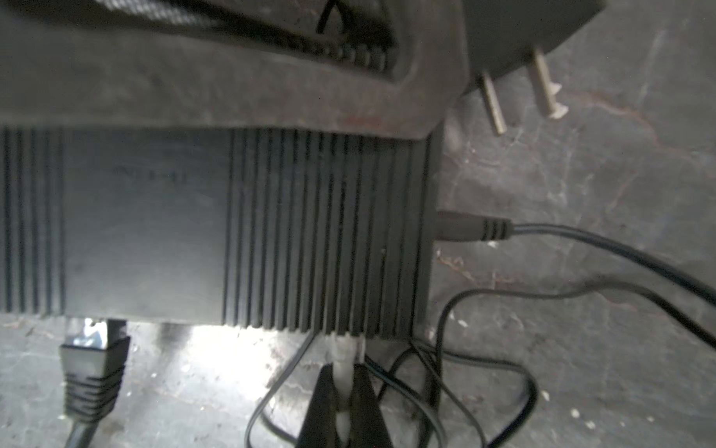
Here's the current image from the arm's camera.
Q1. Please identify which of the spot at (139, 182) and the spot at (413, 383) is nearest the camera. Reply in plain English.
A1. That would be the spot at (139, 182).

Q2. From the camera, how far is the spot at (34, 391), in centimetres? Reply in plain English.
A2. Roughly 9.6cm.

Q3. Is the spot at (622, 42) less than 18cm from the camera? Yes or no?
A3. yes

